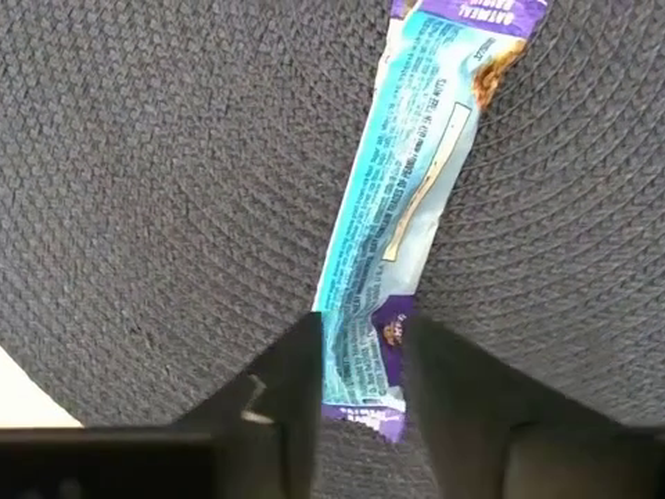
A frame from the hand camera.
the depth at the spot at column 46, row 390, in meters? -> That's 0.158 meters.
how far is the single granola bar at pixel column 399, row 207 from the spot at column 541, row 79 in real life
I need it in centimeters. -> About 6.1 centimeters apart.
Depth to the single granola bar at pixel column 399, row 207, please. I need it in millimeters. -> Roughly 118 millimeters from the viewpoint.
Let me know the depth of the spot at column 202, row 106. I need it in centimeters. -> Roughly 14.2 centimeters.
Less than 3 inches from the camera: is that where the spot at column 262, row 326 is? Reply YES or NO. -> NO.
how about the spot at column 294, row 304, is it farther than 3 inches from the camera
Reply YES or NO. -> YES.
